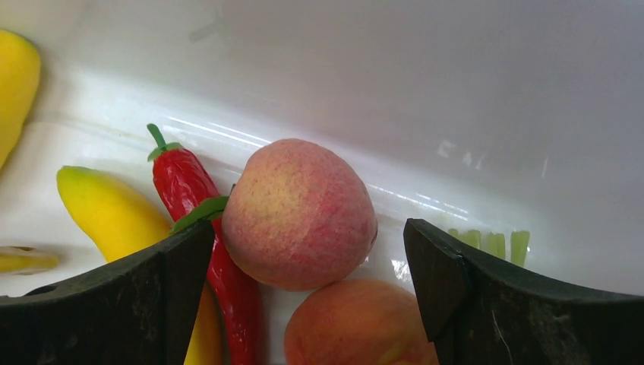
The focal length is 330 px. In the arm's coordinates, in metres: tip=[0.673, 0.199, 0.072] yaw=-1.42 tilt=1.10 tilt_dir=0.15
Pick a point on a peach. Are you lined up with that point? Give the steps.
Peach: at (301, 223)
Going straight down, the gripper lands at: (309, 225)
Gap right in the picture ≈ -0.002 m
Gap up in the picture ≈ -0.002 m
Picture right, in the arm's axes = (cos(yaw), sin(yaw)) = (cos(-1.42), sin(-1.42)) = (0.150, -0.989)
Picture up, in the arm's axes = (-sin(yaw), cos(yaw)) = (0.989, 0.150)
Move = gap right × picture right + gap up × picture up = -0.002 × (0.150, -0.989) + (-0.002) × (0.989, 0.150) = (-0.002, 0.002) m
New position = tip + move = (0.673, 0.199) + (-0.002, 0.002) = (0.671, 0.201) m
Length of the move = √((-0.002)² + 0.002²) = 0.003 m
Lined up (within 0.02 m)? 0.003 < 0.02, so yes
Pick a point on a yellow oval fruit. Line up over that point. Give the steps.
Yellow oval fruit: at (115, 214)
Going straight down, the gripper lands at: (309, 225)
Gap right in the picture ≈ -0.098 m
Gap up in the picture ≈ 0.007 m
Picture right, in the arm's axes = (cos(yaw), sin(yaw)) = (cos(-1.42), sin(-1.42)) = (0.150, -0.989)
Picture up, in the arm's axes = (-sin(yaw), cos(yaw)) = (0.989, 0.150)
Move = gap right × picture right + gap up × picture up = -0.098 × (0.150, -0.989) + 0.007 × (0.989, 0.150) = (-0.008, 0.098) m
New position = tip + move = (0.673, 0.199) + (-0.008, 0.098) = (0.665, 0.297) m
Length of the move = √((-0.008)² + 0.098²) = 0.098 m
Lined up already (within 0.02 m)? 0.098 ≥ 0.02, so no
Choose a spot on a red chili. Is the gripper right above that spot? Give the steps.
Red chili: at (184, 184)
Going straight down, the gripper lands at: (309, 225)
Gap right in the picture ≈ -0.065 m
Gap up in the picture ≈ 0.023 m
Picture right, in the arm's axes = (cos(yaw), sin(yaw)) = (cos(-1.42), sin(-1.42)) = (0.150, -0.989)
Picture up, in the arm's axes = (-sin(yaw), cos(yaw)) = (0.989, 0.150)
Move = gap right × picture right + gap up × picture up = -0.065 × (0.150, -0.989) + 0.023 × (0.989, 0.150) = (0.013, 0.068) m
New position = tip + move = (0.673, 0.199) + (0.013, 0.068) = (0.686, 0.267) m
Length of the move = √(0.013² + 0.068²) = 0.069 m
Lined up (within 0.02 m)? 0.069 ≥ 0.02, so no
